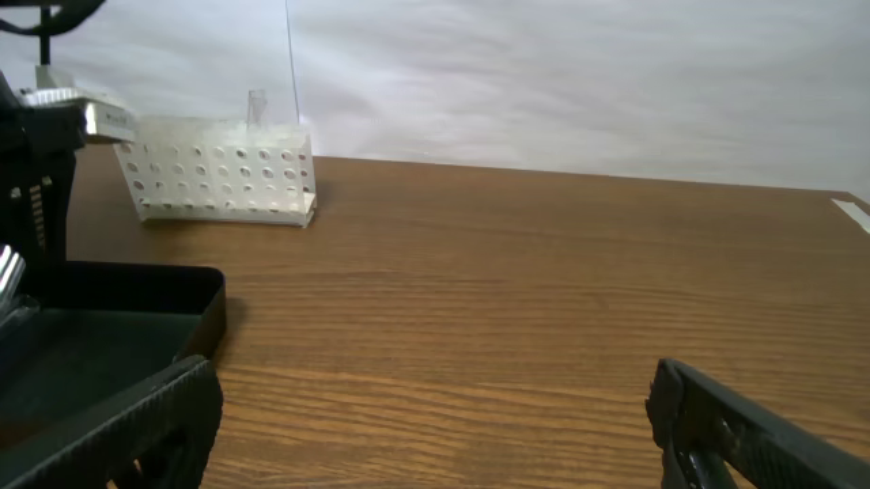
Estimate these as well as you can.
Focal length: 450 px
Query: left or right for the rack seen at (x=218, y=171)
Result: left
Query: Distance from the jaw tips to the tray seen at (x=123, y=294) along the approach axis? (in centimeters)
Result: 21
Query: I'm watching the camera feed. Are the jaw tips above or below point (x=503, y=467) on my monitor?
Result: above
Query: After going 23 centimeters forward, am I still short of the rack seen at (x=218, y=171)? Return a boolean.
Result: true
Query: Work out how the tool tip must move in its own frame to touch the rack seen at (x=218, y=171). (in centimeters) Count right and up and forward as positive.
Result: -22, -7, 35
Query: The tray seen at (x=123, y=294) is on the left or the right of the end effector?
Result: left
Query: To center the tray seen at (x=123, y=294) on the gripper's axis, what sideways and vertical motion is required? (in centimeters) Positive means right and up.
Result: -25, -12
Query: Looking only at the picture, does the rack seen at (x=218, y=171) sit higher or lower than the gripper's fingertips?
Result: higher
